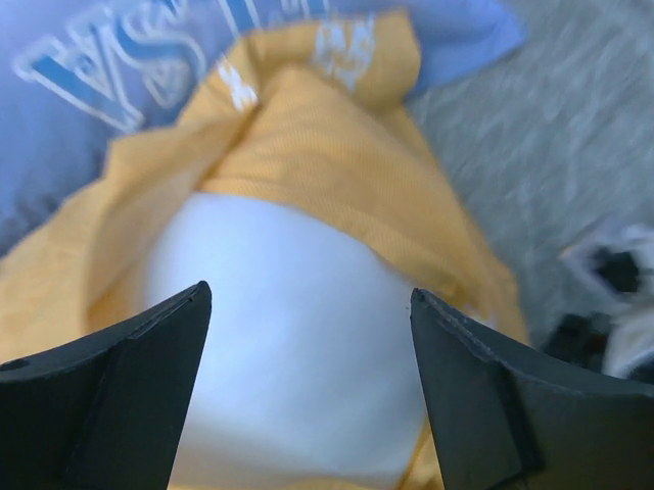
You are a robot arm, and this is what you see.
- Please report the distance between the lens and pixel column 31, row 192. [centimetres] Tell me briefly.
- Maybe 32.2 cm.
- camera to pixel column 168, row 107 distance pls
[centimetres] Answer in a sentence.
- Its depth is about 32.5 cm.
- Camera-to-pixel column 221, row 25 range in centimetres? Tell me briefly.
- Depth: 29.8 cm.
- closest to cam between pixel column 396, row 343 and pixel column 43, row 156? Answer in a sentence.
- It's pixel column 396, row 343.
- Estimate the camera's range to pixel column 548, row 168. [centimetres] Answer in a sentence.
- I'd estimate 39.2 cm.
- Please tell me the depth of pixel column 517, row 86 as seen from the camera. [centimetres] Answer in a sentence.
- That's 40.4 cm.
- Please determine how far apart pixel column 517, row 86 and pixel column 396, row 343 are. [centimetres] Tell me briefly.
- Around 31.2 cm.
